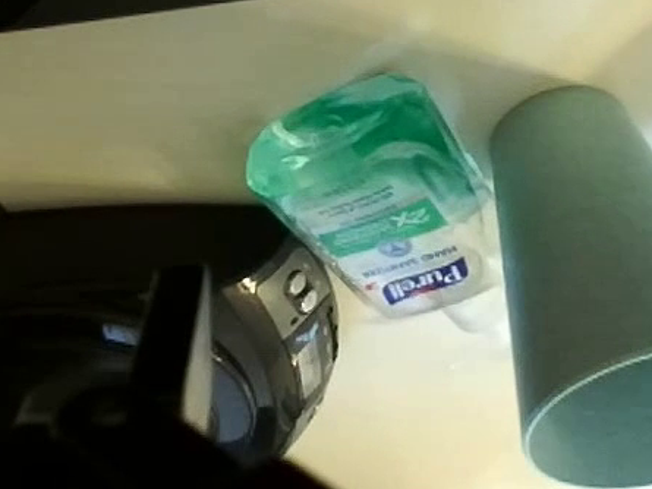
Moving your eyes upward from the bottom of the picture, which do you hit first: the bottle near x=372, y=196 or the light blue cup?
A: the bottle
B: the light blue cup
B
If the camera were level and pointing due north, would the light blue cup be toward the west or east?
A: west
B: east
B
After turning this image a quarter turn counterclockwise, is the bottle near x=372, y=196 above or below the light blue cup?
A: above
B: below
B
